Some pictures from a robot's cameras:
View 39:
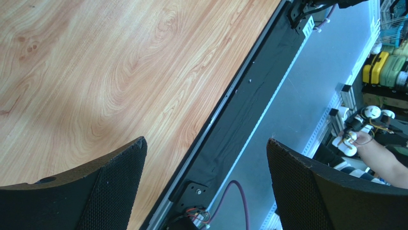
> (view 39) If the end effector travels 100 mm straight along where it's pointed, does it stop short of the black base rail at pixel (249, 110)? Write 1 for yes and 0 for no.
1
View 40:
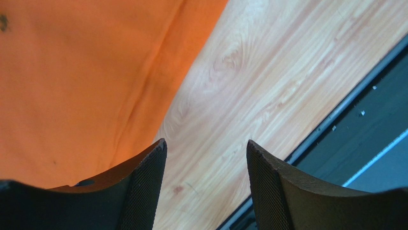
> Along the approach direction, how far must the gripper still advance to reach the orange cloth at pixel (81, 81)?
Around 69 mm.
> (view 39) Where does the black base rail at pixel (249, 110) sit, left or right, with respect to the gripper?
Right.
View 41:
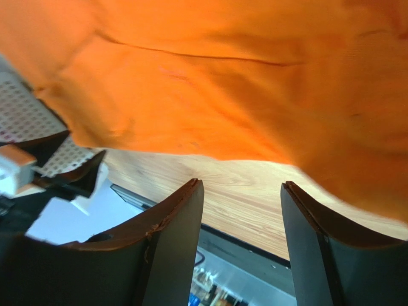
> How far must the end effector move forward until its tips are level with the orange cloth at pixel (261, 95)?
Around 50 mm.
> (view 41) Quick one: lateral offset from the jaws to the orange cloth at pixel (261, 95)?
Right 12 mm.
